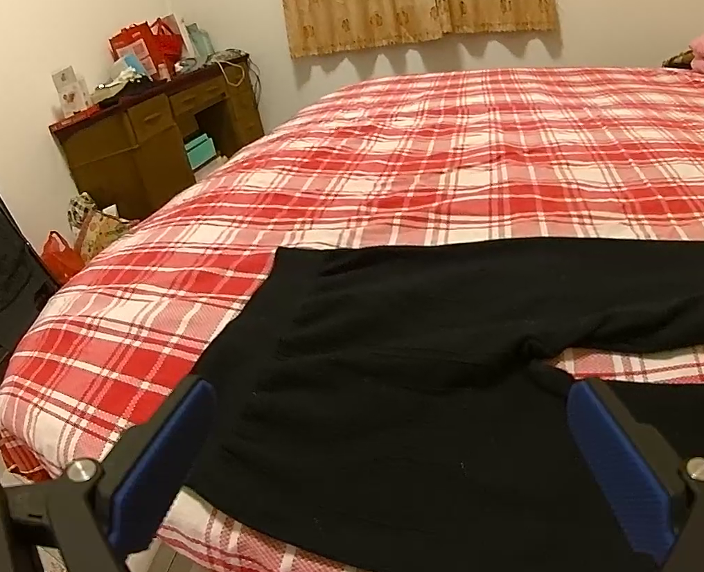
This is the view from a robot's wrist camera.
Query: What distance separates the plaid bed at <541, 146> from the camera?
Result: 61.8 cm
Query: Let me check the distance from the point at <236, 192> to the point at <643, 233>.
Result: 57.1 cm
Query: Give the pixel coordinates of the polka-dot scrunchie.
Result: This photo doesn't show any polka-dot scrunchie.
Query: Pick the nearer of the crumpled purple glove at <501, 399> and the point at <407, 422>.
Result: I don't see a crumpled purple glove.
